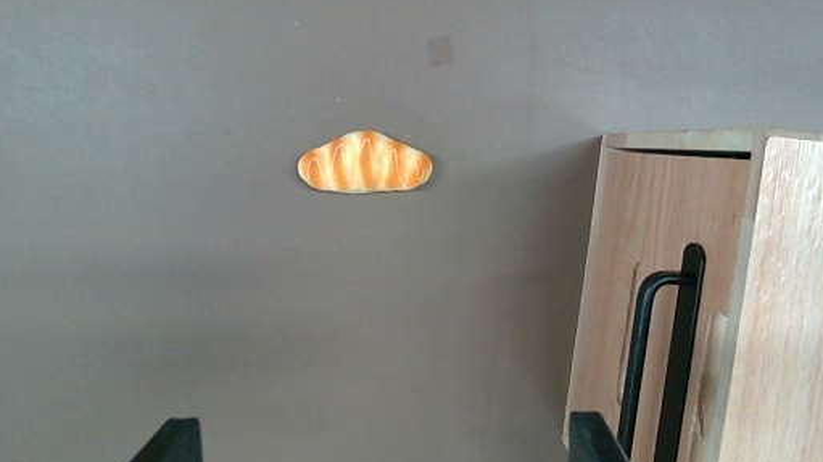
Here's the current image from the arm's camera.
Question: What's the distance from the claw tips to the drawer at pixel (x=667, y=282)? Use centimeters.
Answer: 29.2

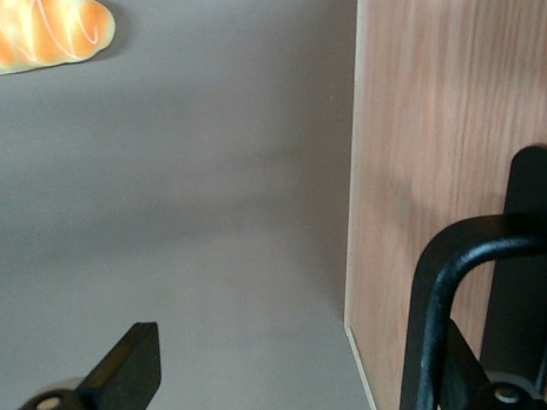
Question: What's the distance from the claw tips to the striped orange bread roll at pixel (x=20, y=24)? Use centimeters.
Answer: 25.7

